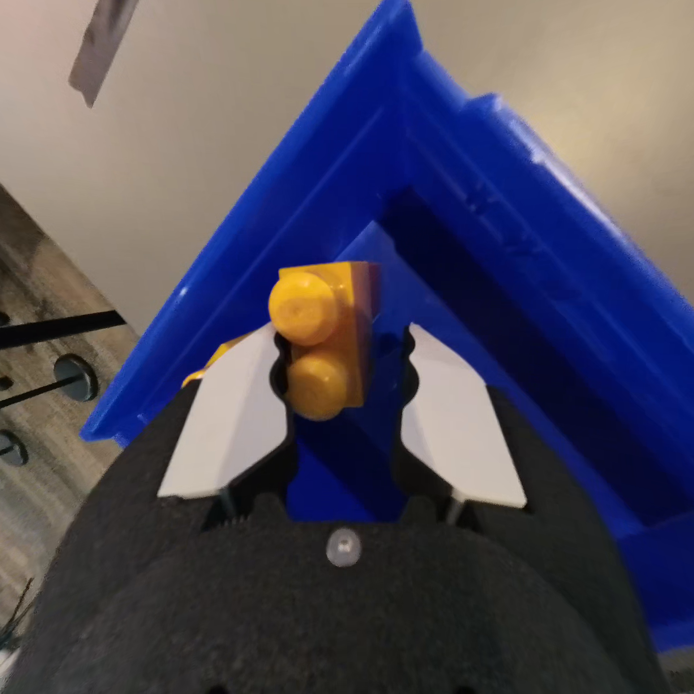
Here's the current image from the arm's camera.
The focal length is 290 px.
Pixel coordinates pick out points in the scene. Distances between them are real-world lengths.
Question: The point at column 150, row 470 to the point at column 438, row 167, how far?
Answer: approximately 14 centimetres

Question: The point at column 438, row 167 — depth?
Answer: approximately 12 centimetres

Question: ok so the point at column 334, row 359 and the point at column 183, row 169, which one is further away from the camera in this shot
Answer: the point at column 183, row 169

Question: Has the point at column 150, row 470 got more than 3 centimetres of space between it and the camera? Answer yes or no.
Answer: yes

Question: distance the point at column 171, row 375 and the point at column 598, row 639
Answer: approximately 18 centimetres

Question: The point at column 334, row 359 to the point at column 183, row 169, how far?
Answer: approximately 19 centimetres

Question: How much deeper does the point at column 171, row 375 sit in the image than the point at column 610, row 580?
Answer: approximately 11 centimetres

Question: Give the depth of the point at column 598, row 639 relative to the camera.
Answer: approximately 4 centimetres

